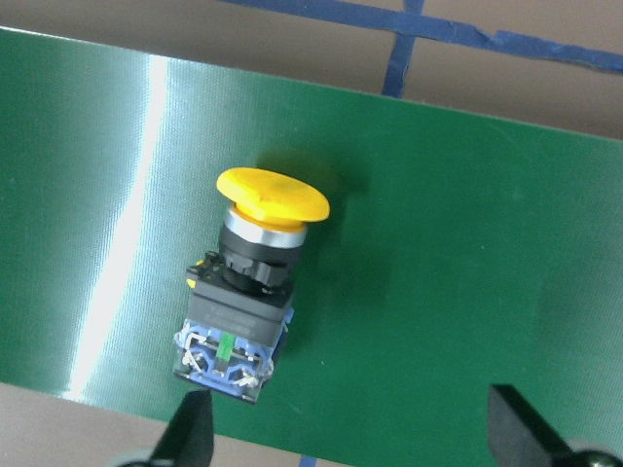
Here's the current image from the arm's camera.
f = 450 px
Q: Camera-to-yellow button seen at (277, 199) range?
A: 14.9 cm
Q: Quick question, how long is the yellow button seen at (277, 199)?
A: 3.9 cm
